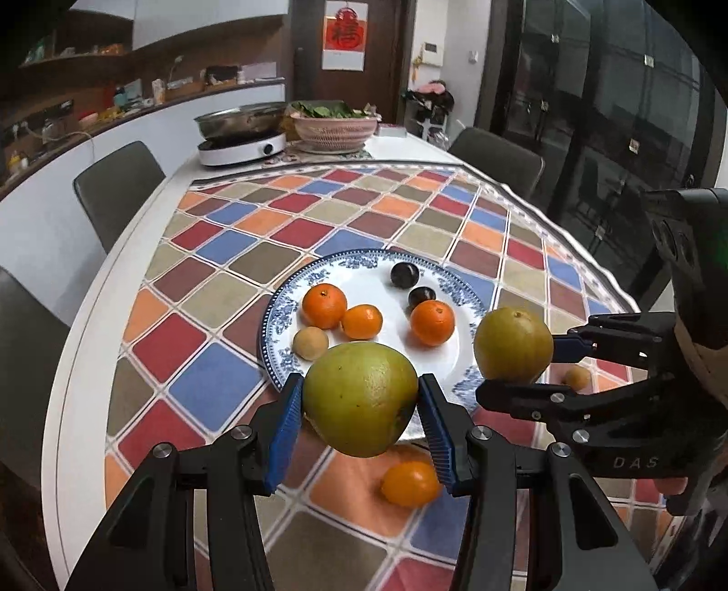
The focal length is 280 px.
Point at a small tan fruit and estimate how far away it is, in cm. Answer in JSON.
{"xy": [577, 378], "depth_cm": 20.6}
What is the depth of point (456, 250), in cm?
36.7
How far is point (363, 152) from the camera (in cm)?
70.1
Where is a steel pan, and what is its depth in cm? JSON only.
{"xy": [241, 120], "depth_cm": 51.1}
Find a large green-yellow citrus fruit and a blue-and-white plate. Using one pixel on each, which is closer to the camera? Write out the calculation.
Large green-yellow citrus fruit: pixel (361, 403), depth ≈ 9.5 cm
Blue-and-white plate: pixel (364, 277), depth ≈ 30.3 cm
Comparison: 9.5 < 30.3
Answer: large green-yellow citrus fruit
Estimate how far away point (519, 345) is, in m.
0.122
